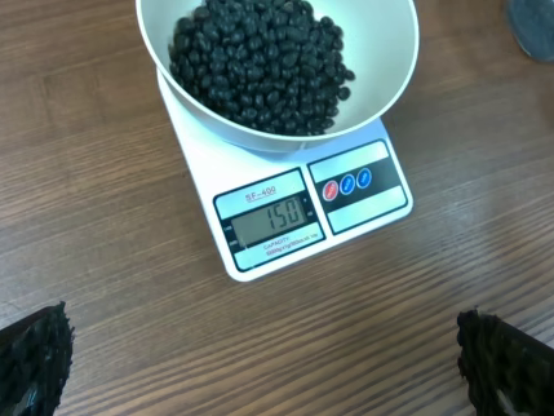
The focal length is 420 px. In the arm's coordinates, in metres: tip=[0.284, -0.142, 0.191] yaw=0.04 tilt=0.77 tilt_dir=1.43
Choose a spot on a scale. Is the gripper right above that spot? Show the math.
Scale: at (292, 203)
Going straight down, the gripper lands at: (222, 319)
Offset right in the image: about 0.045 m
Offset up in the image: about 0.078 m
Image right, in the arm's axes = (cos(yaw), sin(yaw)) = (cos(0.04), sin(0.04)) = (0.999, 0.040)
Image up, in the arm's axes = (-sin(yaw), cos(yaw)) = (-0.040, 0.999)
Move = offset right * image right + offset up * image up = 0.045 * (0.999, 0.040) + 0.078 * (-0.040, 0.999) = (0.042, 0.080) m
Goal = tip + move = (0.284, -0.142) + (0.042, 0.080) = (0.326, -0.062) m
Distance to move = sqrt(0.042^2 + 0.080^2) = 0.090 m
Lined up (within 0.02 m)? 0.090 >= 0.02, so no
